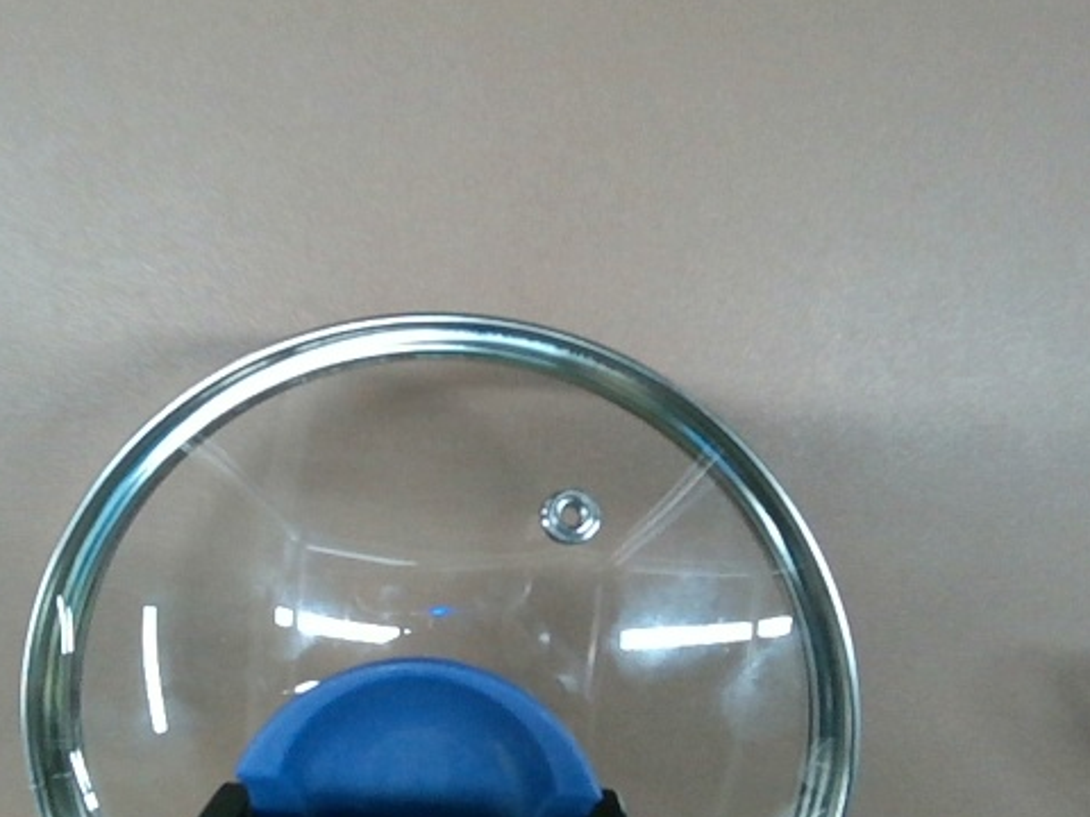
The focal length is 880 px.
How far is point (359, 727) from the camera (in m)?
0.14
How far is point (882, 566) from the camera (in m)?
0.27
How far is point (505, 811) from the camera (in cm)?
13.9
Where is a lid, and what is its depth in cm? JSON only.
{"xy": [493, 498], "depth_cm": 25.0}
